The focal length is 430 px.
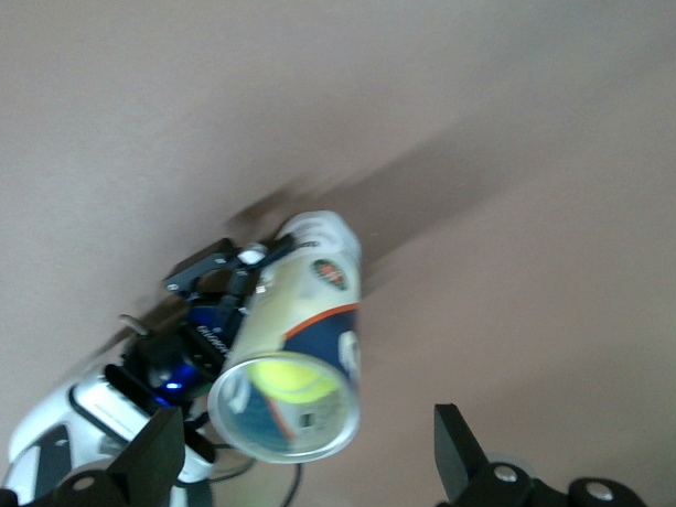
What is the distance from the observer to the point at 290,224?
0.355 m

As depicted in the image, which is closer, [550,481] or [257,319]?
[257,319]

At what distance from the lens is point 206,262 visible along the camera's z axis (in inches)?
12.63

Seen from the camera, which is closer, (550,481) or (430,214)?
(430,214)

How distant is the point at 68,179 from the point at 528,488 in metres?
0.410

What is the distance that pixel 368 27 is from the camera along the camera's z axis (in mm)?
312

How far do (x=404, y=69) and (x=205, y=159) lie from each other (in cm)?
17.7

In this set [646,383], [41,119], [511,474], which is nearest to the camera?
[511,474]

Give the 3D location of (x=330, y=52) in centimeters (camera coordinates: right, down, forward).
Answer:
(-0.6, -15.1, 32.0)

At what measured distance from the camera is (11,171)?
36.9 centimetres

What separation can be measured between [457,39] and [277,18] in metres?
0.133

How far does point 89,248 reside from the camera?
0.404 m

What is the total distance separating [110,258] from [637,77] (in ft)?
1.567

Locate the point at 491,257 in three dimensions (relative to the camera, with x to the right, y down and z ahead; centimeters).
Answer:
(14.5, 0.4, 40.3)

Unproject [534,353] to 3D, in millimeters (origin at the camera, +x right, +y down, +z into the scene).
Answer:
(213, 108, 460)

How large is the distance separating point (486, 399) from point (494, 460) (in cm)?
11.6

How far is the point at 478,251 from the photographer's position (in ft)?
1.315

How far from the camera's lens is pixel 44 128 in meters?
0.350

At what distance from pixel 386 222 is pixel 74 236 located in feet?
0.960

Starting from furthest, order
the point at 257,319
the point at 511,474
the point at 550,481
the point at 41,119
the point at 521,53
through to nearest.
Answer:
the point at 550,481
the point at 41,119
the point at 521,53
the point at 257,319
the point at 511,474

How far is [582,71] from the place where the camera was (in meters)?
0.323

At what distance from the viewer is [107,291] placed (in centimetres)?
42.8

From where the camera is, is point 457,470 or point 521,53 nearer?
point 457,470
